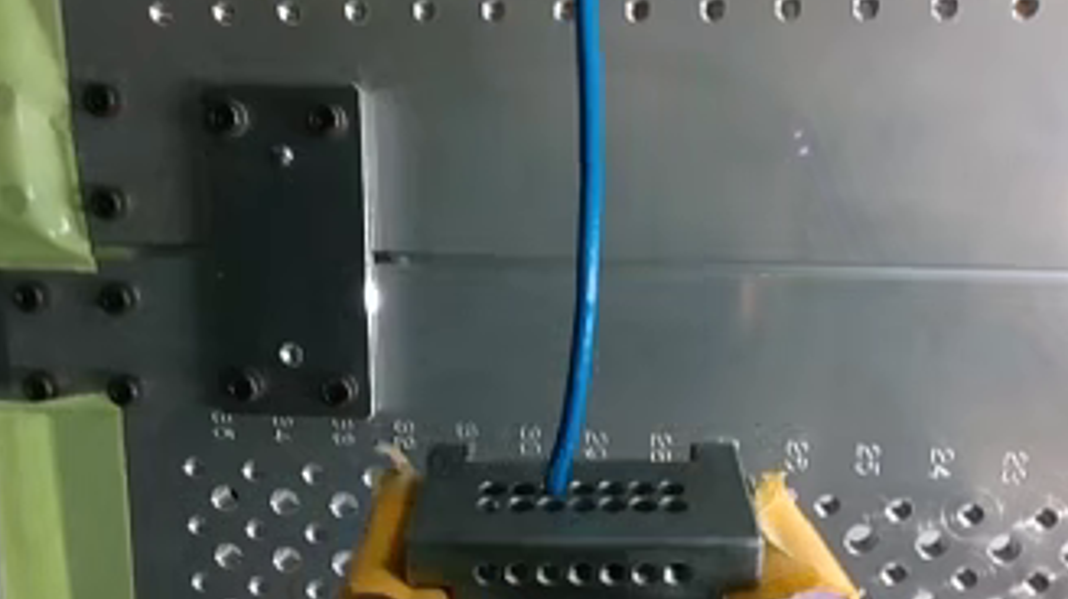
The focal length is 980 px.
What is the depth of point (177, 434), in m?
0.317
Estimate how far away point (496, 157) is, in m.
0.283
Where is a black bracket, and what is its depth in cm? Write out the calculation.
Position in the image: (284, 249)
Edges: (281, 86), (281, 415)
Size in pixels = 415 - 86 = 329 px
True size ≈ 9.8 cm
Distance = focal length * true size / size in pixels = 980 * 9.8 / 329 = 29.2 cm
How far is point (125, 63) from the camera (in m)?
0.293
